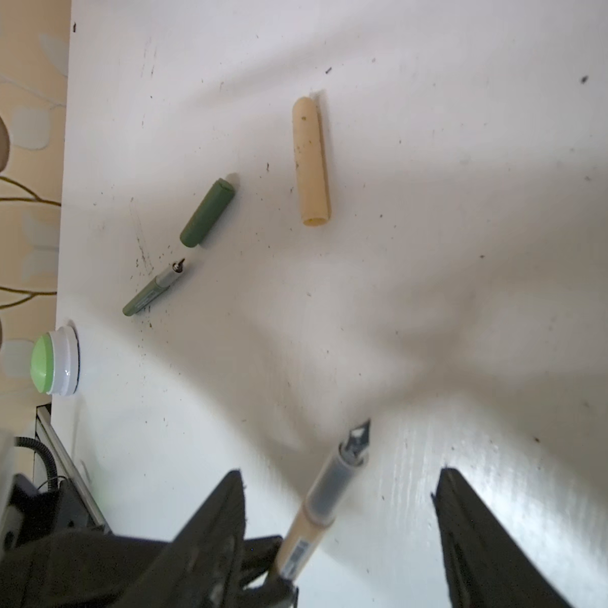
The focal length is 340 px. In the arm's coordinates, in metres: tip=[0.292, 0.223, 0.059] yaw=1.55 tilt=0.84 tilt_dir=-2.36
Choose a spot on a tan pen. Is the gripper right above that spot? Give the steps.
Tan pen: at (311, 535)
Spot straight below the gripper: (419, 439)
Gap right in the picture ≈ -0.023 m
Gap up in the picture ≈ -0.025 m
Picture right, in the arm's axes = (cos(yaw), sin(yaw)) = (cos(1.55), sin(1.55)) = (0.021, 1.000)
Picture up, in the arm's axes = (-sin(yaw), cos(yaw)) = (-1.000, 0.021)
Move = gap right * picture right + gap up * picture up = -0.023 * (0.021, 1.000) + (-0.025) * (-1.000, 0.021) = (0.025, -0.024) m
Goal = tip + move = (0.292, 0.223) + (0.025, -0.024) = (0.317, 0.199) m
Length of the move = sqrt(0.025^2 + (-0.024)^2) = 0.035 m
Lined up (within 0.02 m)? 0.035 >= 0.02, so no
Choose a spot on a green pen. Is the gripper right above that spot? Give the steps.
Green pen: at (155, 288)
Spot straight below the gripper: (419, 439)
Gap right in the picture ≈ -0.227 m
Gap up in the picture ≈ 0.070 m
Picture right, in the arm's axes = (cos(yaw), sin(yaw)) = (cos(1.55), sin(1.55)) = (0.021, 1.000)
Picture up, in the arm's axes = (-sin(yaw), cos(yaw)) = (-1.000, 0.021)
Move = gap right * picture right + gap up * picture up = -0.227 * (0.021, 1.000) + 0.070 * (-1.000, 0.021) = (-0.075, -0.226) m
Goal = tip + move = (0.292, 0.223) + (-0.075, -0.226) = (0.217, -0.003) m
Length of the move = sqrt((-0.075)^2 + (-0.226)^2) = 0.238 m
Lined up (within 0.02 m)? 0.238 >= 0.02, so no
